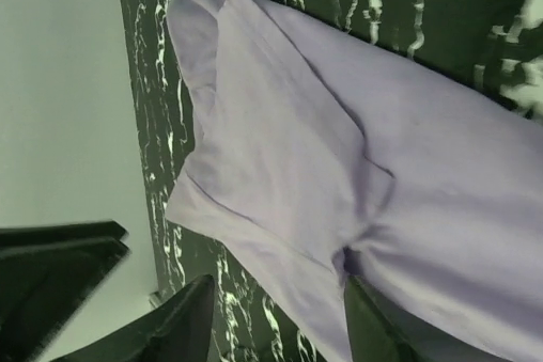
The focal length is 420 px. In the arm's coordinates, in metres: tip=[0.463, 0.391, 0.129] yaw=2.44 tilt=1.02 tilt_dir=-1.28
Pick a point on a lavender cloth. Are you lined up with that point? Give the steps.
Lavender cloth: pixel (479, 216)
Spot straight below the gripper: (457, 215)
Offset right in the picture ≈ 0.012 m
Offset up in the picture ≈ 0.003 m
Picture right, in the arm's axes = (cos(yaw), sin(yaw)) = (cos(2.44), sin(2.44)) = (-0.764, 0.645)
Picture up, in the arm's axes = (-sin(yaw), cos(yaw)) = (-0.645, -0.764)
Move = offset right × picture right + offset up × picture up = 0.012 × (-0.764, 0.645) + 0.003 × (-0.645, -0.764) = (-0.011, 0.005) m
Goal = tip + move = (0.463, 0.391) + (-0.011, 0.005) = (0.452, 0.396) m
Length of the move = √((-0.011)² + 0.005²) = 0.012 m
Lined up (within 0.02 m)? 0.012 < 0.02, so yes
